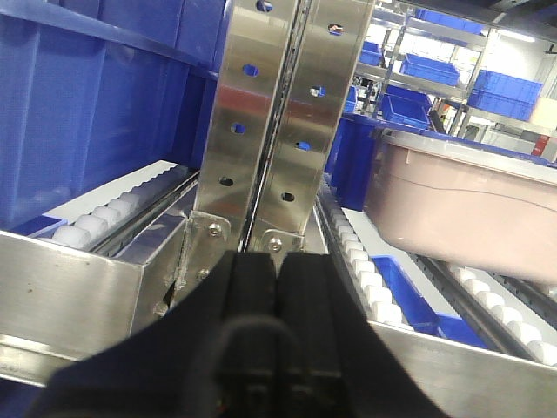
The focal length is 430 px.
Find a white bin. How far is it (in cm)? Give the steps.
Position in the image: (469, 201)
Edges: (455, 262), (482, 150)
Apparent span = √((482 - 455)² + (262 - 150)²) = 115 px
Real span ≈ 14.9 cm
Depth = focal length · real span / apparent span = 430 · 14.9 / 115 = 55.7 cm
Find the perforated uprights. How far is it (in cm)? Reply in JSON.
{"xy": [261, 131], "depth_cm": 36.9}
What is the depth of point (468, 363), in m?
0.30
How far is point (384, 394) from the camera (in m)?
0.06
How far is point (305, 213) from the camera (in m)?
0.40
